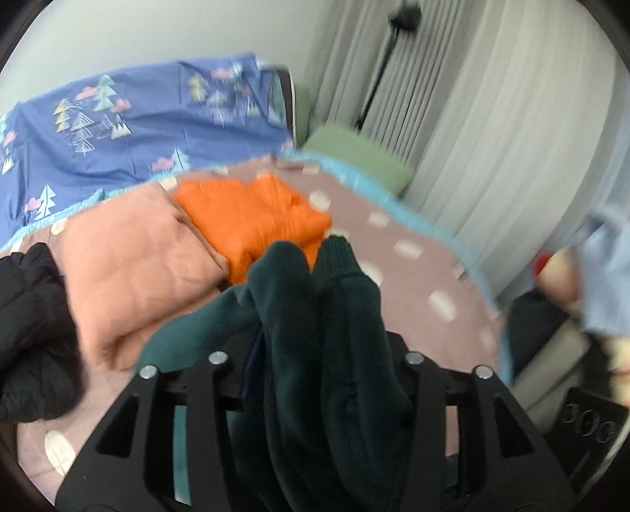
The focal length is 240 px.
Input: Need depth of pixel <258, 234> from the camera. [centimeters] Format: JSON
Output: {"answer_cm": 33.5}
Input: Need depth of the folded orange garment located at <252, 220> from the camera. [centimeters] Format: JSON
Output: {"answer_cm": 35.2}
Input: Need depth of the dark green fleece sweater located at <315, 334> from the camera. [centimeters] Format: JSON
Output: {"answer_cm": 9.2}
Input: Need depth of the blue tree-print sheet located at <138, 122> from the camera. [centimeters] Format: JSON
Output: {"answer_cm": 60.9}
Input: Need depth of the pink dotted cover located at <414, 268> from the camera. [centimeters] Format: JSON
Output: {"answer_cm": 50.0}
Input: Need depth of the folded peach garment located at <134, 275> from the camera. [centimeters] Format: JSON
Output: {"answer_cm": 20.1}
